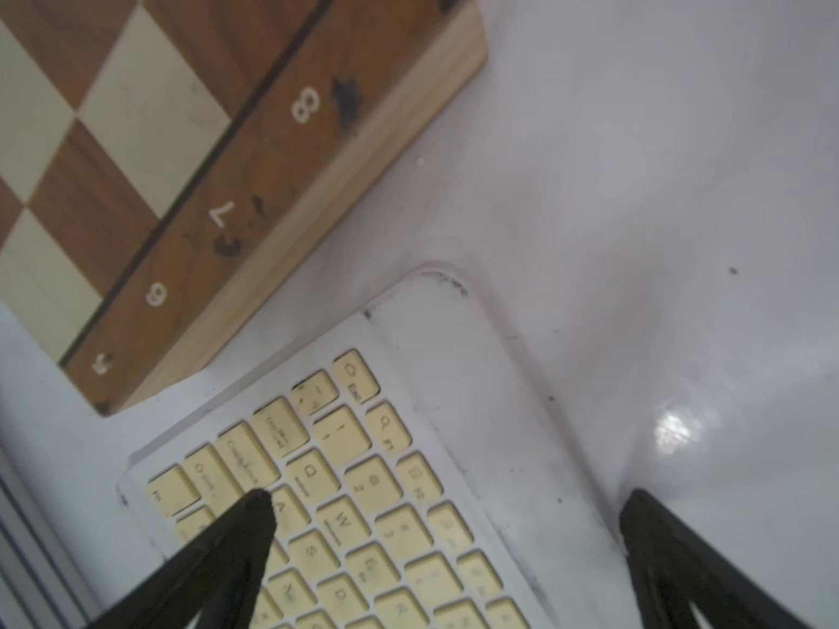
Operator: Figure out whether the chessboard near column 109, row 167 lies left or right of the hand.
Robot: left
Operator: Figure out whether the yellow keypad near column 377, row 501 lies left or right of the hand.
Robot: left
Operator: Which direction along the image's vertical axis must the gripper shift to point at the chessboard near column 109, row 167?
Robot: up
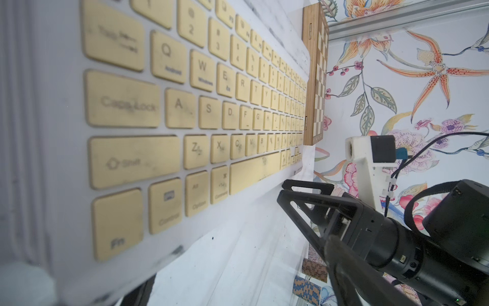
Operator: Figure out whether the yellow keypad near column 184, row 111 lies left or right of the hand.
Robot: left
Operator: Figure out whether the chessboard near column 315, row 79 lies left or right of the hand.
Robot: right
Operator: Which direction along the image's vertical axis must the gripper shift to point at the yellow keypad near column 184, row 111?
Robot: up
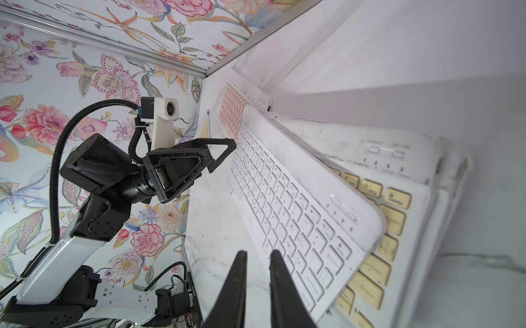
Operator: Figure out whether the yellow-keyed keypad near column 395, row 221 lies left or right of the hand.
Robot: right
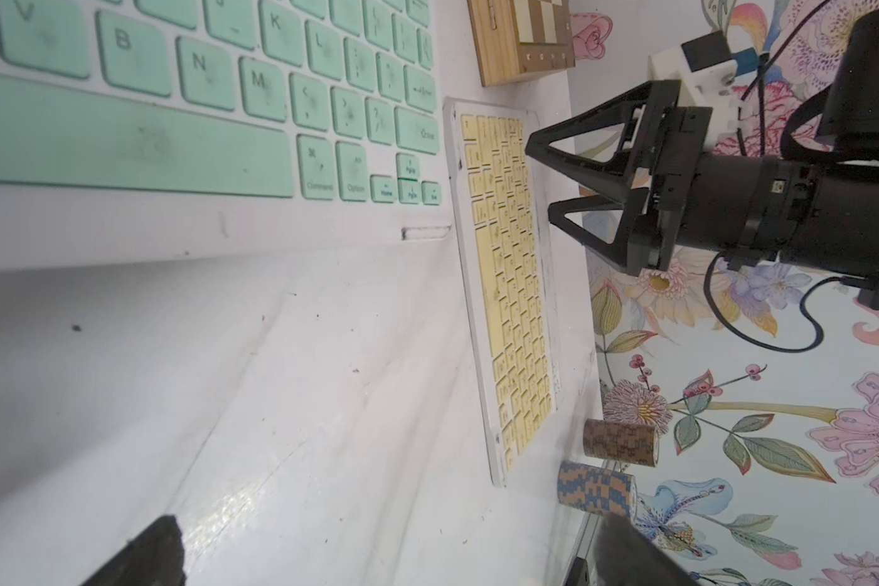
Operator: Figure out whether the mint green keypad near column 87, row 98 lies left or right of the hand.
Robot: left
